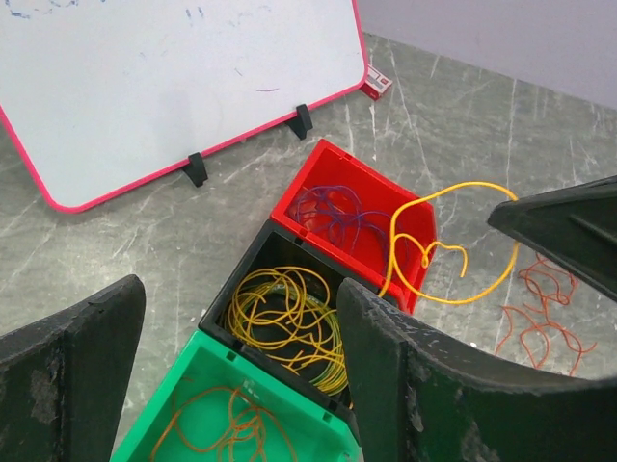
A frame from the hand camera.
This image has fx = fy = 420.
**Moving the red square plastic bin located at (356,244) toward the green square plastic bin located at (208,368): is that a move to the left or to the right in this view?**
Left.

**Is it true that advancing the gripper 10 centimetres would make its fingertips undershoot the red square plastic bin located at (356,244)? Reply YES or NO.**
YES.

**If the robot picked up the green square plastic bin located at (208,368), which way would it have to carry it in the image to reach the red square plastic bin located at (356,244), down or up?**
Up.

